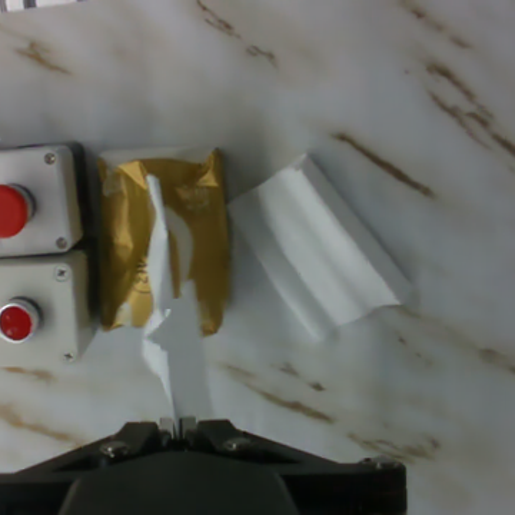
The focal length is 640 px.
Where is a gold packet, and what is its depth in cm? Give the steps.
Pixel: (189, 176)
Opposite edges: (101, 243), (227, 242)
Size in the image = sqrt((227 - 101)^2 + (243 - 242)^2) = 126 px
Physical size: about 9.2 cm
Distance = focal length * physical size / size in the image = 640 * 9.2 / 126 = 46.7 cm
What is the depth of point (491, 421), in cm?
51.6
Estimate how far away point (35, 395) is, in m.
0.54
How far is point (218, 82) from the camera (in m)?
0.47
